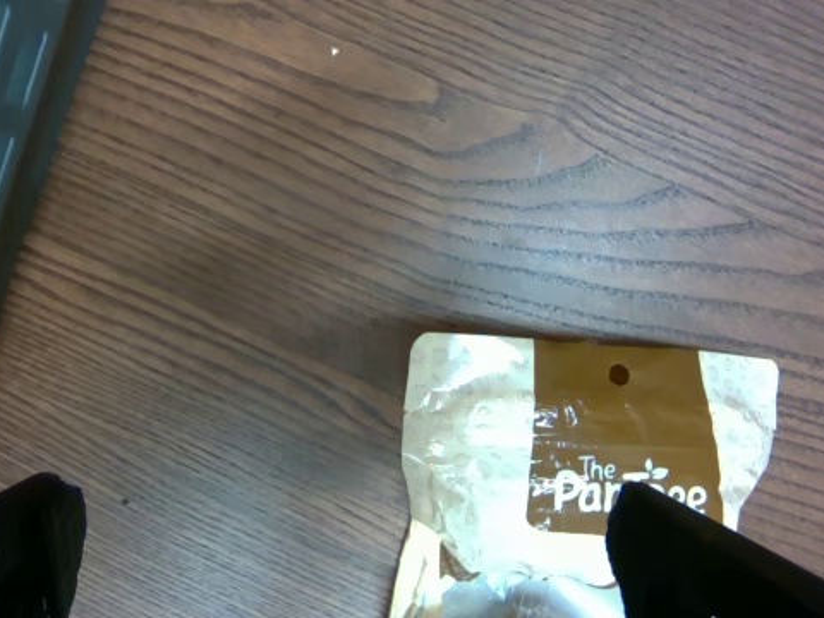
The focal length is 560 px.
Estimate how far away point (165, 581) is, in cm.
25.5
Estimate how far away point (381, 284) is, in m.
0.232
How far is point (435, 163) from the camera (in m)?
0.224
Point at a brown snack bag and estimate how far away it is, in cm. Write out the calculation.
Position in the image: (548, 421)
Edge pixels: (405, 473), (747, 496)
Size in the image = √((747 − 405)² + (496 − 473)²) = 343 px
Real size ≈ 12.6 cm
Depth = focal length × real size / size in the image = 560 × 12.6 / 343 = 20.6 cm
